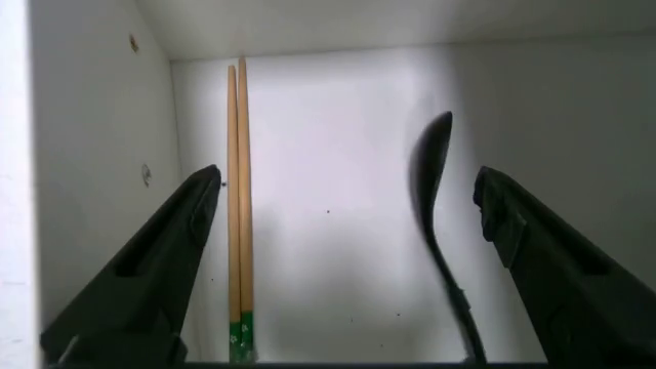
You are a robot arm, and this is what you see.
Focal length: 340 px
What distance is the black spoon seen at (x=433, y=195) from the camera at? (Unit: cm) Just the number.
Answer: 20.9
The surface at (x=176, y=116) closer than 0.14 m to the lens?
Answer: No.
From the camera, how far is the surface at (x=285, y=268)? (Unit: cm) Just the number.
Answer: 21.0
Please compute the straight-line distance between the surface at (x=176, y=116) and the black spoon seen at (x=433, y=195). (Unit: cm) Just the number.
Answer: 17.2
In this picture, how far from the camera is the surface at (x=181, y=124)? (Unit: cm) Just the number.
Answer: 21.6
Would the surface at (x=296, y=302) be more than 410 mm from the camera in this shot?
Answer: No.
